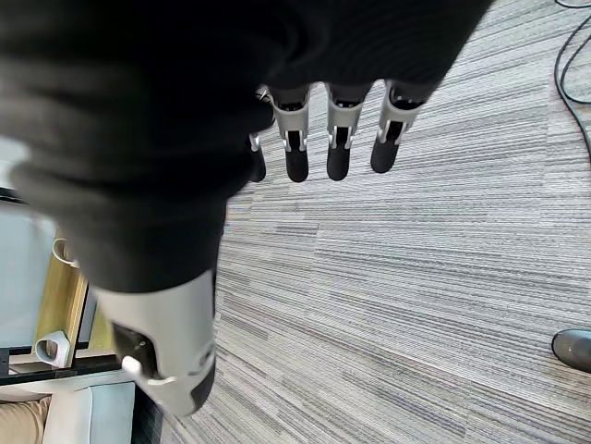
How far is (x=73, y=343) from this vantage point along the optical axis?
2.922ft

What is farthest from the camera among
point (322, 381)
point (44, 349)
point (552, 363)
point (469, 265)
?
point (44, 349)

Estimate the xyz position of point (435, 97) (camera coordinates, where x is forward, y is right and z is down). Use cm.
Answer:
(66.5, 34.9, -31.6)

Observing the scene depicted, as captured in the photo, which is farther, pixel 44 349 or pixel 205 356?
pixel 44 349

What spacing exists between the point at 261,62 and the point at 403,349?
0.685 metres

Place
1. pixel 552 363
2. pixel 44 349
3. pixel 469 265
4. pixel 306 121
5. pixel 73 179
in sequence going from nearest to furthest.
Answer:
pixel 73 179, pixel 306 121, pixel 552 363, pixel 469 265, pixel 44 349

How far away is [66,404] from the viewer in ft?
3.509

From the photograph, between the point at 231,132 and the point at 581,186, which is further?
the point at 581,186

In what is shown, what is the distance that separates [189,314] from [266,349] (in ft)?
2.955

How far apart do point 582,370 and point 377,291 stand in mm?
353

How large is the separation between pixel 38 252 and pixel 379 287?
116.5cm

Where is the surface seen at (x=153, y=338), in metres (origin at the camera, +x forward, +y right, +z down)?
(0.065, -0.029, 0.023)

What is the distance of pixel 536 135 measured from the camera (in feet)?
1.733

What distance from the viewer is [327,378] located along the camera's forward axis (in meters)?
0.737

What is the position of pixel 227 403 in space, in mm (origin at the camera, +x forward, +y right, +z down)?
(981, -186, 567)

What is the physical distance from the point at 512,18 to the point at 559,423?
2.451 feet

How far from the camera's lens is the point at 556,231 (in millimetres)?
487

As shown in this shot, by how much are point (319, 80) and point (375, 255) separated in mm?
680

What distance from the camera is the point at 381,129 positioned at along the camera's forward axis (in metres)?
0.138

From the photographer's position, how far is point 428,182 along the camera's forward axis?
2.128 feet

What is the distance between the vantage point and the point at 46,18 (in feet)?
0.120

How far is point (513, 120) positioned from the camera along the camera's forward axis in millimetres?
554

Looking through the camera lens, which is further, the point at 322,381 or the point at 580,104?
the point at 322,381
